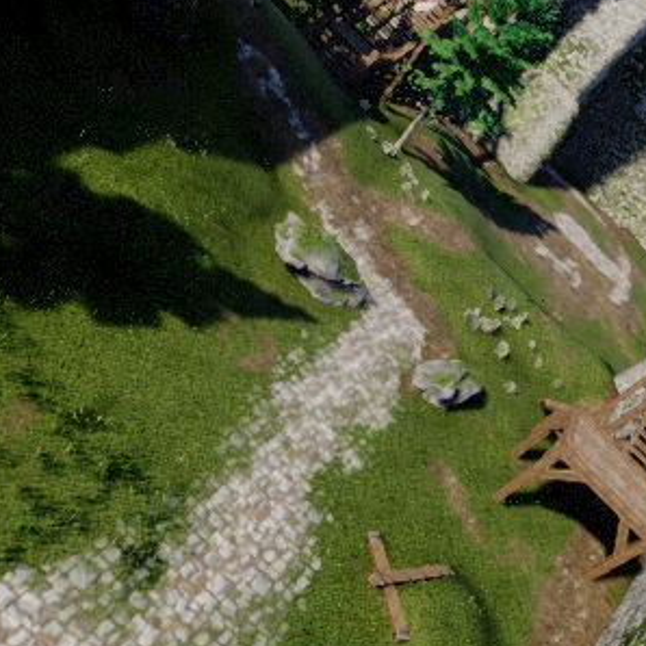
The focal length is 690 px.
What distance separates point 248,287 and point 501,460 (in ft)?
34.2

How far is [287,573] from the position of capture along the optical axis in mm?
15436

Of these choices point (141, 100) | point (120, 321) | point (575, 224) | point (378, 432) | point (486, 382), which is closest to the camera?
point (120, 321)

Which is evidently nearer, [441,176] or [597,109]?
[441,176]

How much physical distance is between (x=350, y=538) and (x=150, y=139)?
43.9ft

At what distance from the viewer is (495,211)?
1629 inches

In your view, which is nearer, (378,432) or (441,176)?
(378,432)

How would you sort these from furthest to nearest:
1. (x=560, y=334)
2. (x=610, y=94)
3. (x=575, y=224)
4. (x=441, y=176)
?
1. (x=610, y=94)
2. (x=575, y=224)
3. (x=441, y=176)
4. (x=560, y=334)

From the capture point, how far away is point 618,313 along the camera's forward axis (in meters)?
41.9

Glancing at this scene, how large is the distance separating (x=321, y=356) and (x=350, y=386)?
1.31m

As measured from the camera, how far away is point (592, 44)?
45139 millimetres

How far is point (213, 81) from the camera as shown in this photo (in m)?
27.1

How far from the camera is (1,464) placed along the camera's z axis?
13.4 m

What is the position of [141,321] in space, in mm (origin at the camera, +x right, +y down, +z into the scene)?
(-4645, 89, 18364)

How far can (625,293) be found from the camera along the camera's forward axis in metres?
45.4

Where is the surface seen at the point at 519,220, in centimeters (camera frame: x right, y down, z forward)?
(1199, -600, 4281)

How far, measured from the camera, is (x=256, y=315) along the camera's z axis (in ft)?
70.3

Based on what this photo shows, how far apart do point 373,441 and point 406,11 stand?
3384cm

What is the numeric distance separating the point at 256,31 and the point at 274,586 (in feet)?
78.4

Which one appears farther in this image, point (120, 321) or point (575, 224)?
point (575, 224)

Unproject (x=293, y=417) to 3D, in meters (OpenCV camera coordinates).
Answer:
(-0.79, 2.72, 19.27)

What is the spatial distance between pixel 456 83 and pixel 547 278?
41.9 feet

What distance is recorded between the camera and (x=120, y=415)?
52.1 feet
